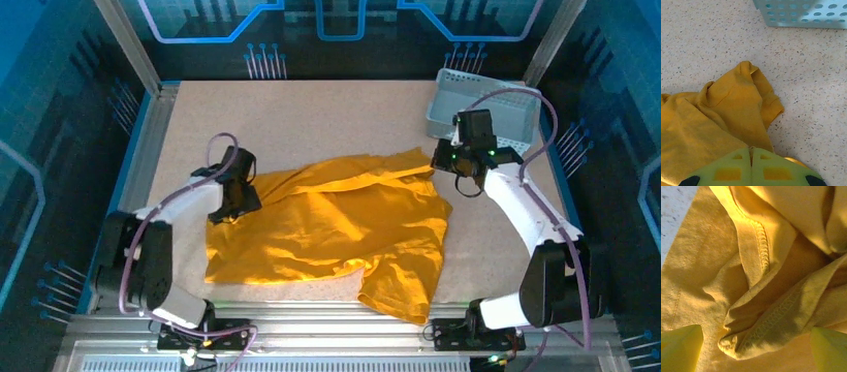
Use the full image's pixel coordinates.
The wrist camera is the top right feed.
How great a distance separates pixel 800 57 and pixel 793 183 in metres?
0.211

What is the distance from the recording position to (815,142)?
22.1 centimetres

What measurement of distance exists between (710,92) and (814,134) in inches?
5.98

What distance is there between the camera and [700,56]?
0.289 metres

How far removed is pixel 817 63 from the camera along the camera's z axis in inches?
9.41

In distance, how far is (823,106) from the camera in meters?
0.227

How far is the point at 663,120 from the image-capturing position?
0.832 ft

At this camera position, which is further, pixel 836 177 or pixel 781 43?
pixel 781 43

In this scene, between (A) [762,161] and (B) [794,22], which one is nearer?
(A) [762,161]

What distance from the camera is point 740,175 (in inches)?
2.71

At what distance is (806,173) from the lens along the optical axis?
65 millimetres

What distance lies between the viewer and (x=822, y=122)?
0.224 m

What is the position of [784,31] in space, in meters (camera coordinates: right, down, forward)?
(0.046, -0.093, 0.260)

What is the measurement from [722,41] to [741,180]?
256 mm

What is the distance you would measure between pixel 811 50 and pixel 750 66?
0.091m

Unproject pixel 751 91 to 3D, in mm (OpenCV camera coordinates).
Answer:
(-4, -2, 226)

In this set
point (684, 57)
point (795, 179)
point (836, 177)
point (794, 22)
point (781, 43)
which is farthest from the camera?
point (684, 57)

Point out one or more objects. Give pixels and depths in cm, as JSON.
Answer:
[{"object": "t-shirt", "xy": [727, 114], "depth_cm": 23.2}]
